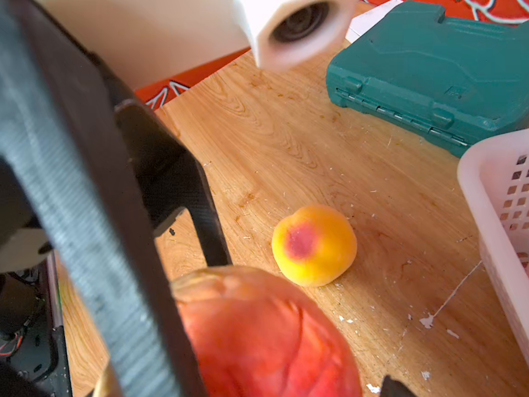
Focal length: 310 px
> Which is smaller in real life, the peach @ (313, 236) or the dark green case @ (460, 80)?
the peach
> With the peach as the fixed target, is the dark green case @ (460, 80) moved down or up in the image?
down
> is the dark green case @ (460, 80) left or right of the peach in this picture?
right
